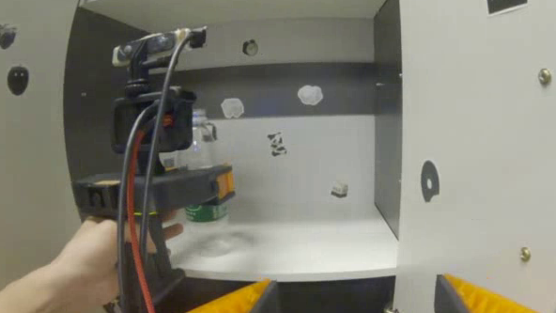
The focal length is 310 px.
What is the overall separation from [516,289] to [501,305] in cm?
5.5

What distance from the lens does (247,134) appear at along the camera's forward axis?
63.9 cm

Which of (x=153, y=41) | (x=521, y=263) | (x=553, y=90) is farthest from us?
(x=153, y=41)

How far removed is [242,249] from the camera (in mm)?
456

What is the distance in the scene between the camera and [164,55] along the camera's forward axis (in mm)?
300

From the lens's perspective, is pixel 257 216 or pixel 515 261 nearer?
pixel 515 261

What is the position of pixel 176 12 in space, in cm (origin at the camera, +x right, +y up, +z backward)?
(-21.5, 30.6, -49.8)

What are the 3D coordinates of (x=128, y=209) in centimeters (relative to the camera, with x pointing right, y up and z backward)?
(-12.7, -4.7, -22.5)

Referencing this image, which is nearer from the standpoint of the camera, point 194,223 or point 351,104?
point 194,223

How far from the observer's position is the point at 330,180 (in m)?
0.64

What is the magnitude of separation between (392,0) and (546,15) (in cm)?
40.0

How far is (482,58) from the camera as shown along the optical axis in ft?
0.50

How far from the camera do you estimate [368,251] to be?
1.369 ft

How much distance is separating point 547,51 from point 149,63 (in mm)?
348

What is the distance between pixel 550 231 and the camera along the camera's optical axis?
3.65 inches

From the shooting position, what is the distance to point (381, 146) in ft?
1.79

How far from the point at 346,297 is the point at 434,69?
56.6 centimetres

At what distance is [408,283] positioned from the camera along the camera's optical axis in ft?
1.03

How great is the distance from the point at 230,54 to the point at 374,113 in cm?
34.7

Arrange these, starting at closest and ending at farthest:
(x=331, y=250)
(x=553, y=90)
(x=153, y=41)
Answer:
(x=553, y=90)
(x=153, y=41)
(x=331, y=250)

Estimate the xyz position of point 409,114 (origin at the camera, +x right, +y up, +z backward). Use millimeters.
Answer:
(144, 55, -308)

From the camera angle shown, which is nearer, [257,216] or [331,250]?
[331,250]

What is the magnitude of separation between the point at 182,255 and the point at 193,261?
3.4 cm
